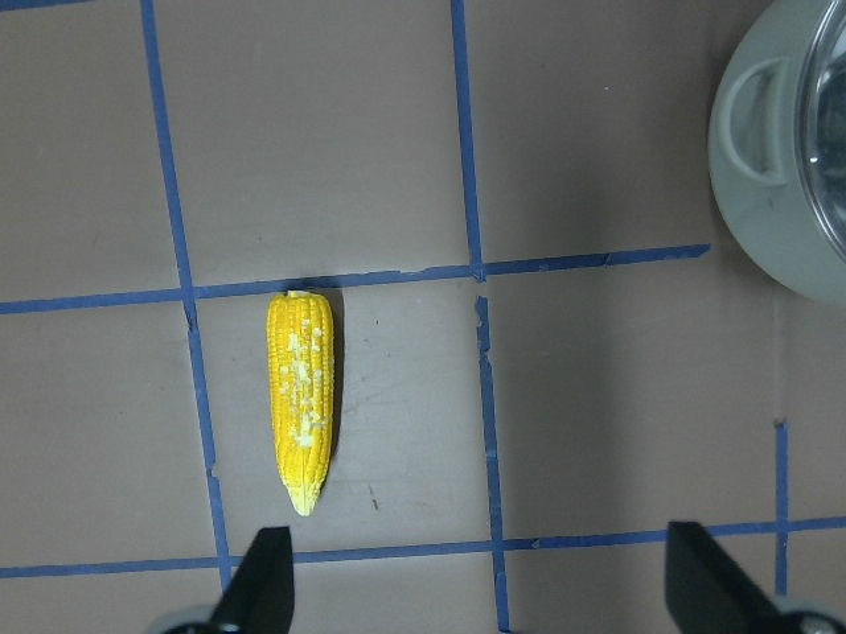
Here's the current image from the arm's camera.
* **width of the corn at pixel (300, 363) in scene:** 4.6 cm
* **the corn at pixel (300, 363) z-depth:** 45.9 cm
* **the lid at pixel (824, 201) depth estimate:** 34.7 cm
